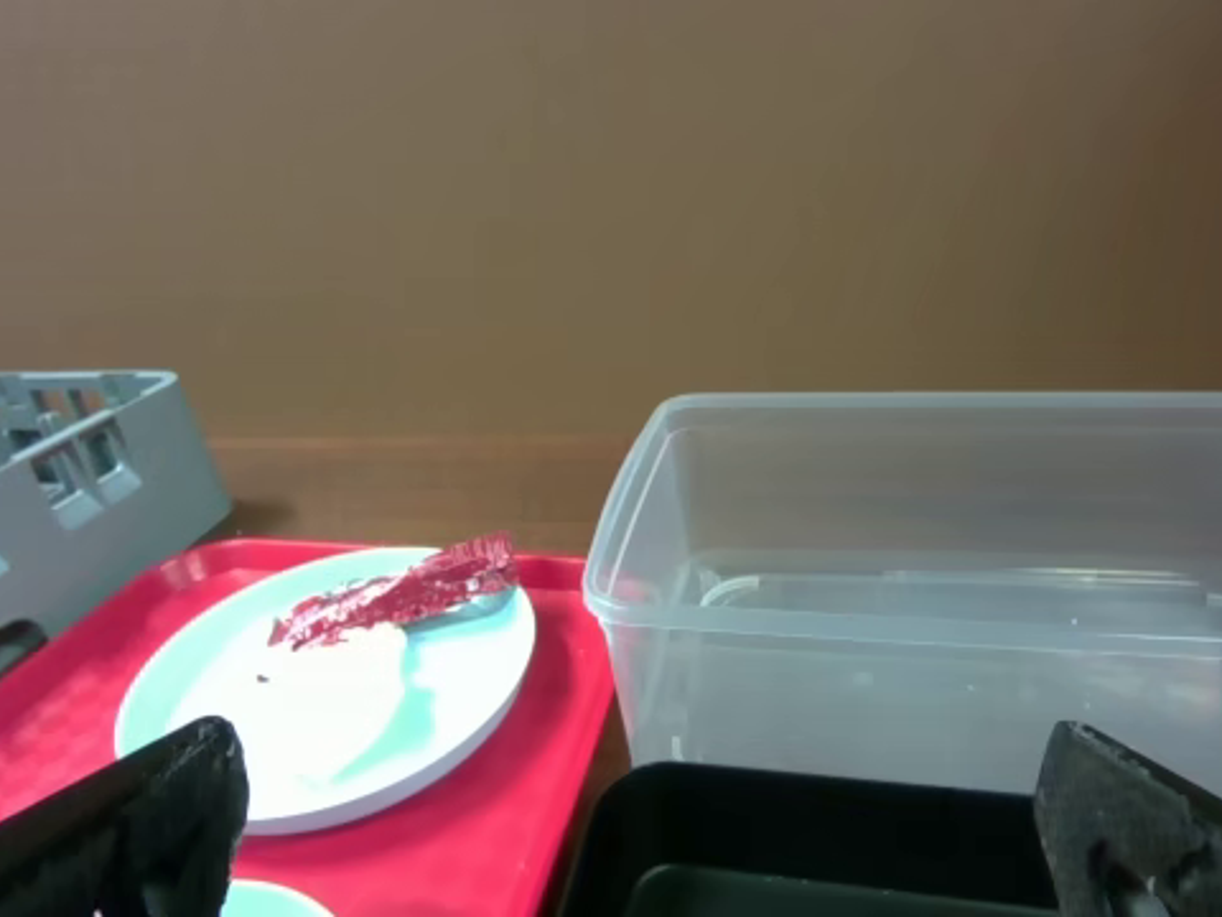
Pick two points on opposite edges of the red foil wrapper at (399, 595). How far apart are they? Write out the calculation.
True size ≈ 13.5 cm
Edge pixels: (268, 642), (513, 556)
Size in the image = √((513 - 268)² + (642 - 556)²) = 260 px
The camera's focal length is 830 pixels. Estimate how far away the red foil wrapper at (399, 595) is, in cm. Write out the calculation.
Depth = focal length × true size / size in the image = 830 × 13.5 / 260 = 43.1 cm
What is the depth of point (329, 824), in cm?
31.1
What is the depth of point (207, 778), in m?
0.087
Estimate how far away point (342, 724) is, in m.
0.362
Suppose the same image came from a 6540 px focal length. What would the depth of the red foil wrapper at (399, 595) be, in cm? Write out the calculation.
Depth = focal length × true size / size in the image = 6540 × 13.5 / 260 = 339.6 cm
